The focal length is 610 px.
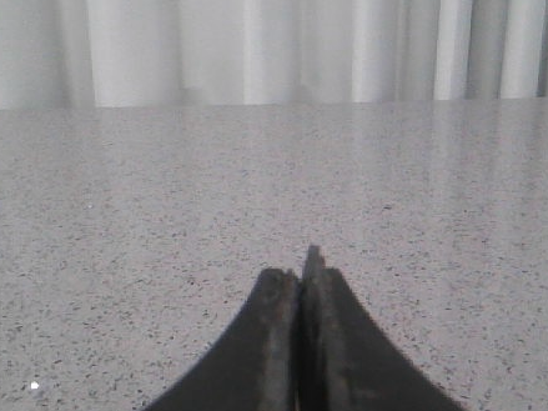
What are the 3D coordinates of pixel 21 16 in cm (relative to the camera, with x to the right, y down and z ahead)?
(-28.9, -21.7, 71.2)

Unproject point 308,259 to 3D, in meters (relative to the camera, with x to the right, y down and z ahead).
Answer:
(0.007, 0.011, 0.127)

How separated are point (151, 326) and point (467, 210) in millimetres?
233

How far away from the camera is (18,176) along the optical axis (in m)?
0.519

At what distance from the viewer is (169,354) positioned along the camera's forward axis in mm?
283

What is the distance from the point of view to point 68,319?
1.027 feet

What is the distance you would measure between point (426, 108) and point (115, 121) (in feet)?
1.178

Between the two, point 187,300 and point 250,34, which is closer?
point 187,300

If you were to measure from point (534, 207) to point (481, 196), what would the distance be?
0.038m

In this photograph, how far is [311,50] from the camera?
0.742m

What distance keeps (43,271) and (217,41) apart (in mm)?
438

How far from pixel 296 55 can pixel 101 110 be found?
24.4 cm

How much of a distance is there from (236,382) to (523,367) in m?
0.222

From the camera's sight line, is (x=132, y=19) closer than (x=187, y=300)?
No

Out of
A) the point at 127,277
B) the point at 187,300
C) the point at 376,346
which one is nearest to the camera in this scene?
the point at 376,346

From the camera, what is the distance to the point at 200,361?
3.36 inches

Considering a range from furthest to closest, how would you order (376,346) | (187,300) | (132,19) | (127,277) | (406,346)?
(132,19)
(127,277)
(187,300)
(406,346)
(376,346)

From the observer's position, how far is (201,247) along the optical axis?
15.01 inches

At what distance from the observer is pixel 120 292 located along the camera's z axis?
33.6cm

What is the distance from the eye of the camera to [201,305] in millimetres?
320

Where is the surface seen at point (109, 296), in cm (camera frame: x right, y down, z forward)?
(-8.7, 4.8, 33.2)

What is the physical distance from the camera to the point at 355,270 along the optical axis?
0.348 meters

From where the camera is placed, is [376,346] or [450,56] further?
[450,56]
